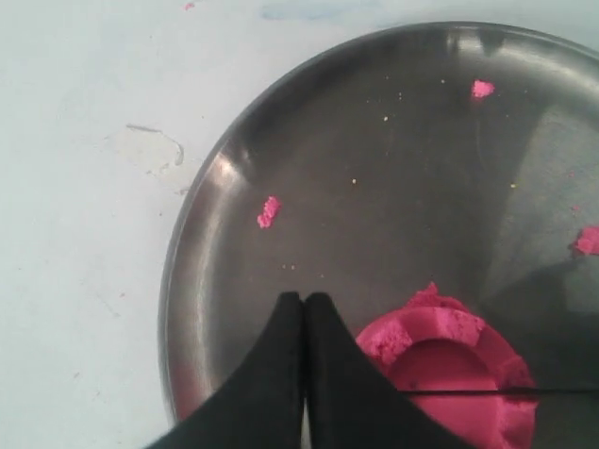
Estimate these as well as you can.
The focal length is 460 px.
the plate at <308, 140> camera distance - 22 centimetres
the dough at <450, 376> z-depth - 17 centimetres
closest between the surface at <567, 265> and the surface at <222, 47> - the surface at <567, 265>
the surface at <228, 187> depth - 21 centimetres
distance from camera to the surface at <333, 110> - 23 centimetres
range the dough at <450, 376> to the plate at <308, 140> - 12 centimetres
